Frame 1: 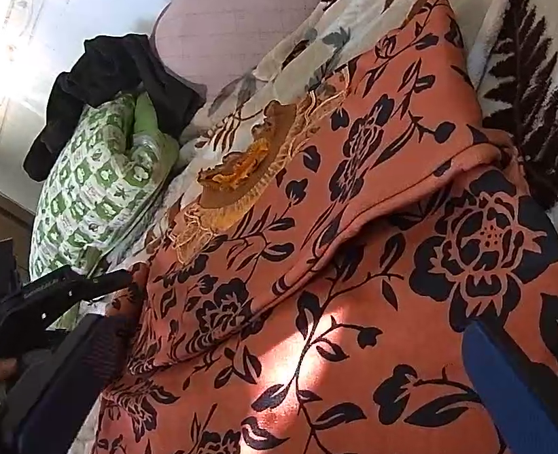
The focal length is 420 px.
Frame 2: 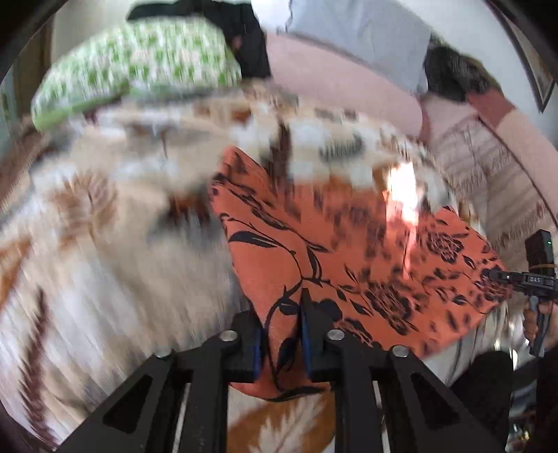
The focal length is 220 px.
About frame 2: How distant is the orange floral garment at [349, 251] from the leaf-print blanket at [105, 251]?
265 mm
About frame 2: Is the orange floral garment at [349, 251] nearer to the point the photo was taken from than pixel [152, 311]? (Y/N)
N
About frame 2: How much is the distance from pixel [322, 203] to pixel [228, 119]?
249 mm
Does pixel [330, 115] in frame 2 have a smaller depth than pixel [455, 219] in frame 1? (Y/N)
N
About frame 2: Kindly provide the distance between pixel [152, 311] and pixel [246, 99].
493 mm
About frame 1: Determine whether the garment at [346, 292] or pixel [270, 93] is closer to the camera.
the garment at [346, 292]
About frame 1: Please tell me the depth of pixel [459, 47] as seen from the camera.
222 mm
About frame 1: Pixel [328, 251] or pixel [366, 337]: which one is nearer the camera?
pixel [366, 337]
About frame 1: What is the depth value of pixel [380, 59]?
292 mm
